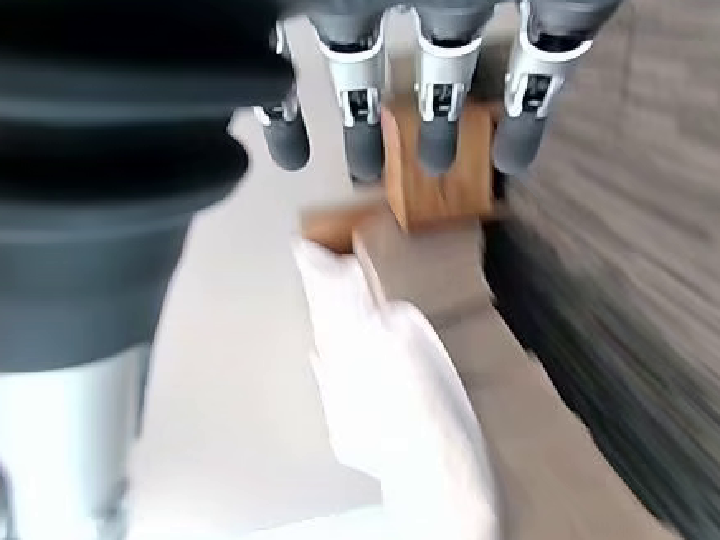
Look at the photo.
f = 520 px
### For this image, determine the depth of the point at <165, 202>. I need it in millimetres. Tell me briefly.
About 70 mm from the camera.

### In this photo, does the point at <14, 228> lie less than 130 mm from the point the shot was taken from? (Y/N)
Y

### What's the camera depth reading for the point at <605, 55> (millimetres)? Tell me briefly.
Close to 1023 mm.

